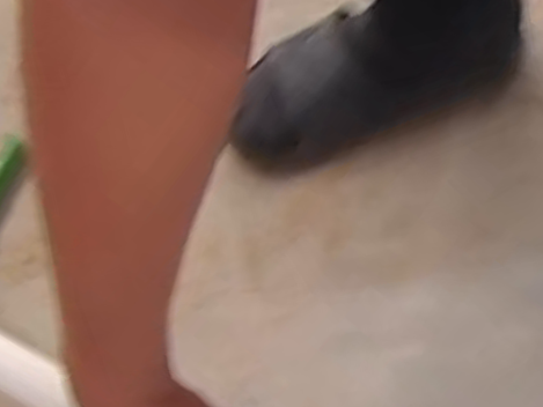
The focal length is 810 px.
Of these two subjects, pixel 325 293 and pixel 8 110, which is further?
pixel 8 110

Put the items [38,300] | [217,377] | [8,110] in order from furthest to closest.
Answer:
[8,110] → [38,300] → [217,377]

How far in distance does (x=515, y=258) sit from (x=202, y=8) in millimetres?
369

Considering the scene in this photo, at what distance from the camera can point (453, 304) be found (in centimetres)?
58.5

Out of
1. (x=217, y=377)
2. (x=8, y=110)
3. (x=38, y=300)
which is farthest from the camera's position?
(x=8, y=110)

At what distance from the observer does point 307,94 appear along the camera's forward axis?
65.4cm

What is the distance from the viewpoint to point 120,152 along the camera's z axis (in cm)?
33.3

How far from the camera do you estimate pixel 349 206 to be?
2.111ft

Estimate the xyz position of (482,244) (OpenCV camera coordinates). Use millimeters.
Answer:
(161, 31, 610)

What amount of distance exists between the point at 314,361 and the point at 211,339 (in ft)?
0.25

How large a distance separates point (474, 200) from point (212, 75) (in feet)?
1.16

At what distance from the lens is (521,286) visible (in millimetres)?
585

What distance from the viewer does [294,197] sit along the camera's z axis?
0.64 m

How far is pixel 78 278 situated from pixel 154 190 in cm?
6.2

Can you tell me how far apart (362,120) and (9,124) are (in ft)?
1.03

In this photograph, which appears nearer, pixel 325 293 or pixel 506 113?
pixel 325 293

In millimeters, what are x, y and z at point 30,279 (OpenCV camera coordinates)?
(-184, 60, 642)

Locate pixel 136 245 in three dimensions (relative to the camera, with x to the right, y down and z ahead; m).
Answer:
(-0.058, 0.019, 0.358)

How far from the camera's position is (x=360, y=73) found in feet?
2.15

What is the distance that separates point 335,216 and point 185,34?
34.2 cm

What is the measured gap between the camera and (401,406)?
0.55 metres

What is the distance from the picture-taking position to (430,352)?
1.856 feet
